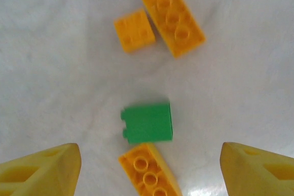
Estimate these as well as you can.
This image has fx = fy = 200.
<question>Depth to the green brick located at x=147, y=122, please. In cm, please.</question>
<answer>16.8 cm</answer>
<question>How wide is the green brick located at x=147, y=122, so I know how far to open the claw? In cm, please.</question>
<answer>3.9 cm</answer>
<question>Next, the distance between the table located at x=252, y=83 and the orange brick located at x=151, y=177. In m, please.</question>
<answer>0.128 m</answer>
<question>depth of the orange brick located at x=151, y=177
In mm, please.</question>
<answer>178 mm</answer>
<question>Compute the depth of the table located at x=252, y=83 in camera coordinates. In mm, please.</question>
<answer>187 mm</answer>
